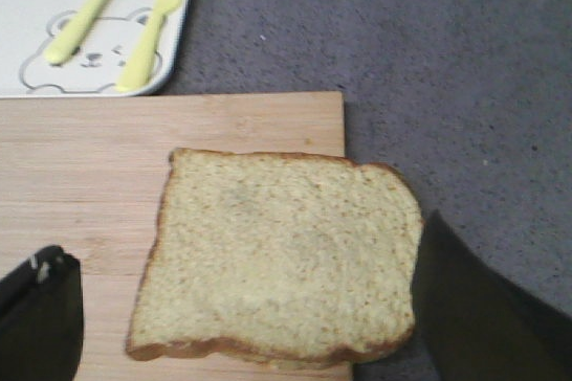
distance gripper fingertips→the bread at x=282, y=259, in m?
Estimated at 0.154 m.
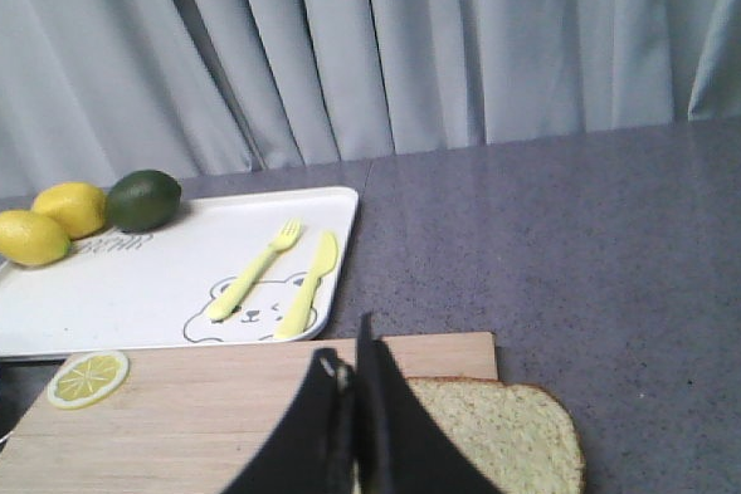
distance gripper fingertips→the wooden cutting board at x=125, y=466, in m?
Estimated at 0.323 m.
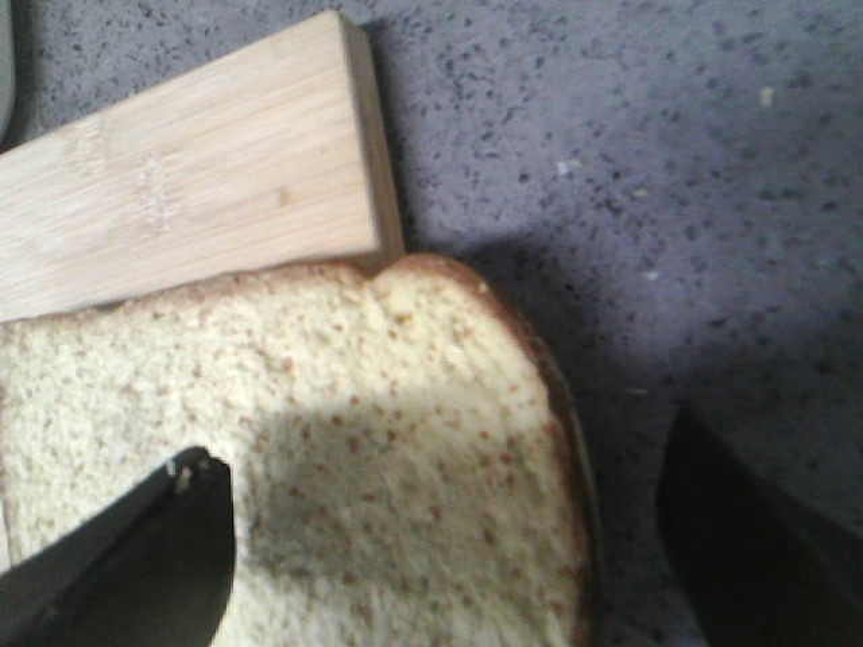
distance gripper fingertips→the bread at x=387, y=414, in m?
Estimated at 0.019 m.
